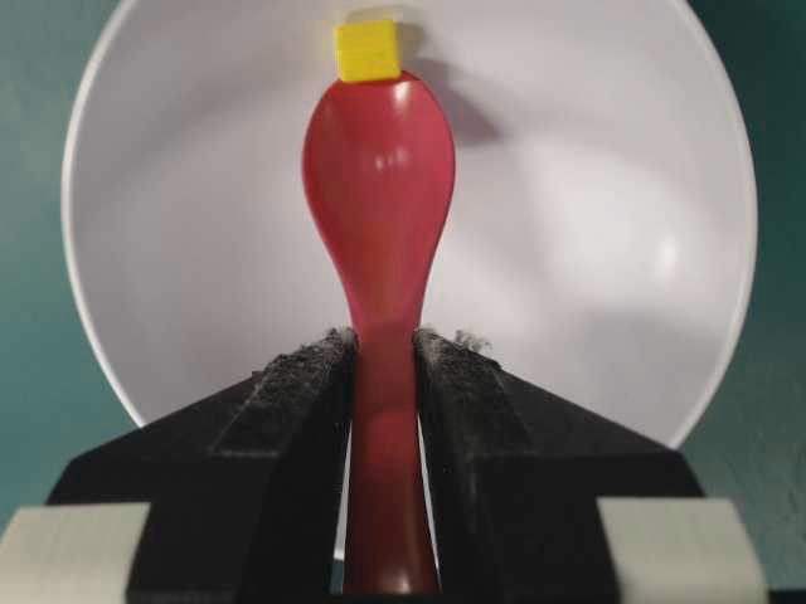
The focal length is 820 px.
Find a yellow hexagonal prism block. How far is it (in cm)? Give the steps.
Position in the image: (367, 50)
Edges: (335, 53), (398, 48)
Span in the image = sqrt((398 - 335)^2 + (53 - 48)^2) = 63 px
Physical span ≈ 1.4 cm
Depth = focal length * physical span / span in the image = 820 * 1.4 / 63 = 18.2 cm
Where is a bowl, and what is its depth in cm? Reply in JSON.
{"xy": [605, 227], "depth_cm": 20.4}
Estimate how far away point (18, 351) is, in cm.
27.7
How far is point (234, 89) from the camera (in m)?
0.199
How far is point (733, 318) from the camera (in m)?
0.168
